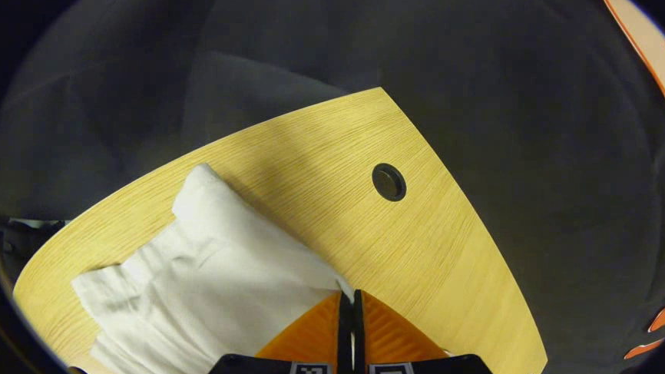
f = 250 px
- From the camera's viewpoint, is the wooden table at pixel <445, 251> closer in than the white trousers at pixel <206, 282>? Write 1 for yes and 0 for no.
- 0
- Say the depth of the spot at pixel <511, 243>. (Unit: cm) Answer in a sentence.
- The spot at pixel <511, 243> sits 34.3 cm from the camera.
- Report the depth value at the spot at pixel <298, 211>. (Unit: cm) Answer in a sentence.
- Relative to the camera, the spot at pixel <298, 211> sits at a depth of 26.3 cm.
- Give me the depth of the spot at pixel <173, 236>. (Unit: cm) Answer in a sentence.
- Looking through the camera, the spot at pixel <173, 236> is about 17.6 cm away.
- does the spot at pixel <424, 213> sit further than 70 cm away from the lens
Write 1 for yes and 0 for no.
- 0
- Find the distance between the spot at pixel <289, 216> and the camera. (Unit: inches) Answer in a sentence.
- The spot at pixel <289, 216> lies at roughly 10.1 in from the camera.
